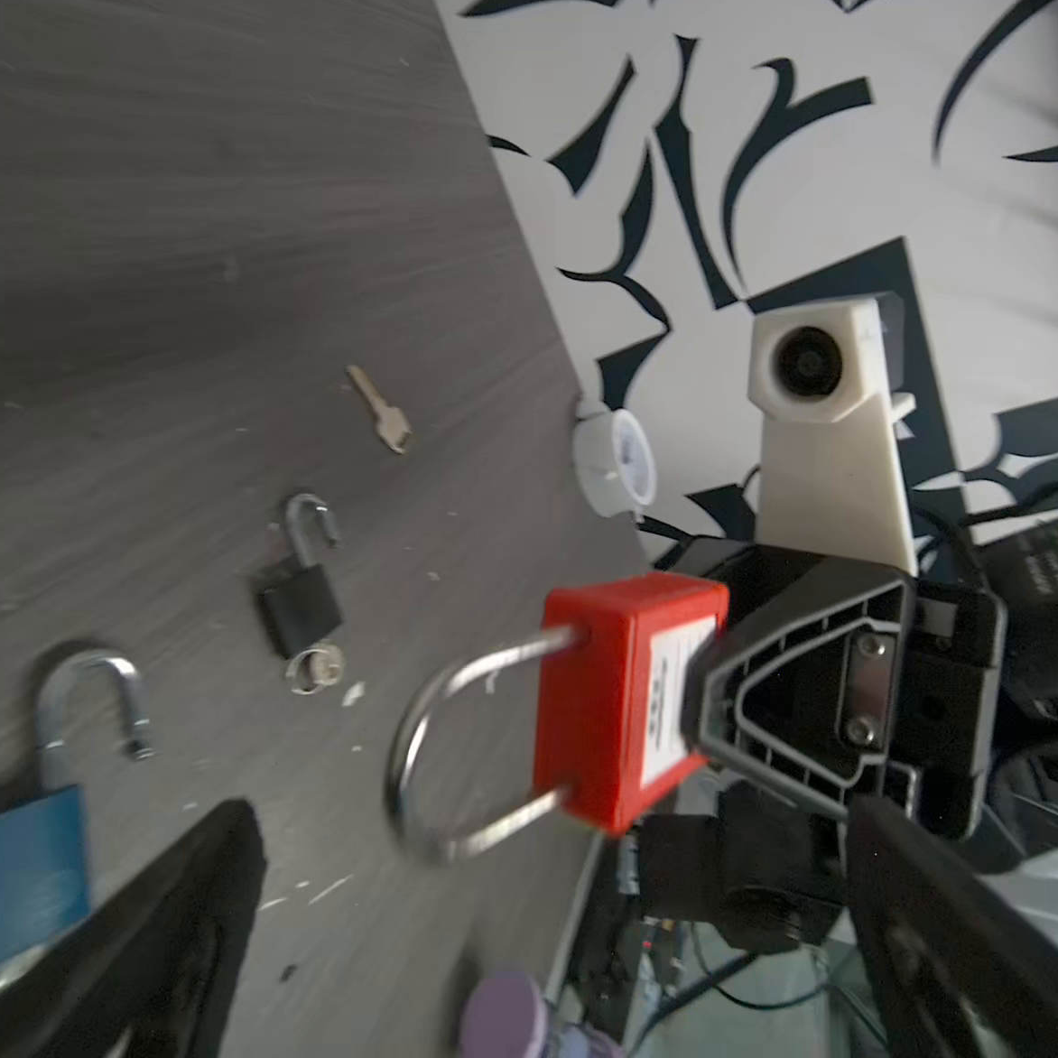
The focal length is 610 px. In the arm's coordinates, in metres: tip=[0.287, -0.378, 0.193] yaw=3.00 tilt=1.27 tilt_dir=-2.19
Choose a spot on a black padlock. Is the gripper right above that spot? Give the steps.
Black padlock: pixel (301, 613)
Spot straight below the gripper: (61, 867)
Offset right in the picture ~ 0.059 m
Offset up in the picture ~ 0.088 m
Picture right, in the arm's axes = (cos(yaw), sin(yaw)) = (cos(3.00), sin(3.00)) = (-0.990, 0.141)
Picture up, in the arm's axes = (-sin(yaw), cos(yaw)) = (-0.141, -0.990)
Move = offset right * picture right + offset up * picture up = 0.059 * (-0.990, 0.141) + 0.088 * (-0.141, -0.990) = (-0.071, -0.079) m
Target = tip + move = (0.287, -0.378) + (-0.071, -0.079) = (0.216, -0.457) m
Length of the move = sqrt((-0.071)**2 + (-0.079)**2) = 0.106 m
Lined up (within 0.02 m)? 0.106 >= 0.02, so no
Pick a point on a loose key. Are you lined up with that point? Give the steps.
Loose key: pixel (382, 410)
Spot straight below the gripper: (61, 867)
Offset right in the picture ~ 0.085 m
Offset up in the picture ~ 0.208 m
Picture right, in the arm's axes = (cos(yaw), sin(yaw)) = (cos(3.00), sin(3.00)) = (-0.990, 0.141)
Picture up, in the arm's axes = (-sin(yaw), cos(yaw)) = (-0.141, -0.990)
Move = offset right * picture right + offset up * picture up = 0.085 * (-0.990, 0.141) + 0.208 * (-0.141, -0.990) = (-0.113, -0.194) m
Target = tip + move = (0.287, -0.378) + (-0.113, -0.194) = (0.174, -0.572) m
Length of the move = sqrt((-0.113)**2 + (-0.194)**2) = 0.225 m
Lined up (within 0.02 m)? 0.225 >= 0.02, so no
